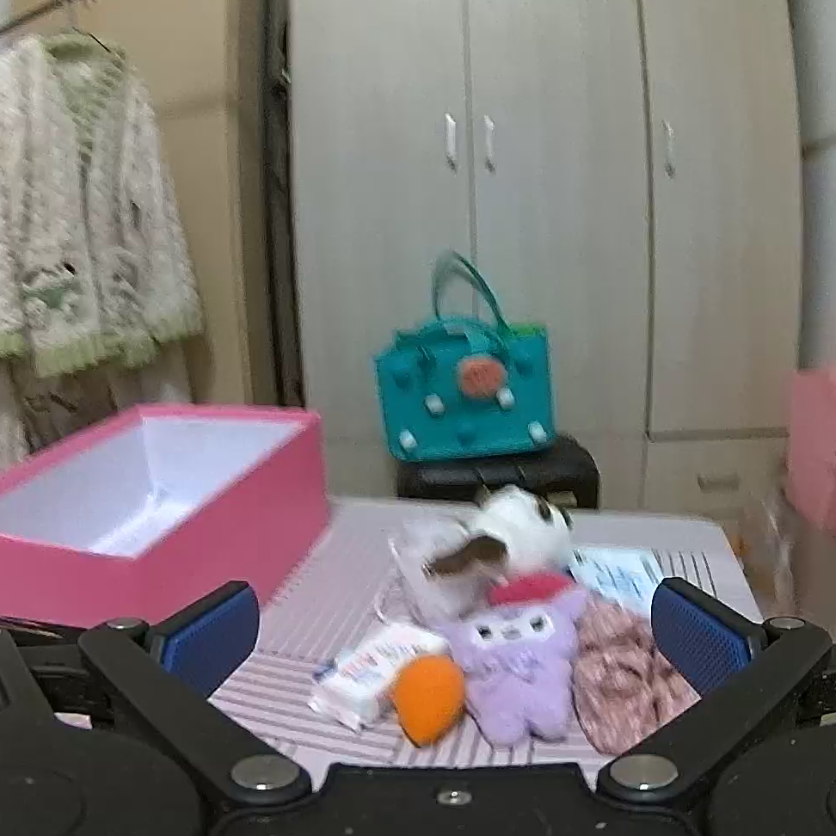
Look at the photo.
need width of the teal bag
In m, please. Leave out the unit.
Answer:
0.288
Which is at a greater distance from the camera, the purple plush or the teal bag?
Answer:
teal bag
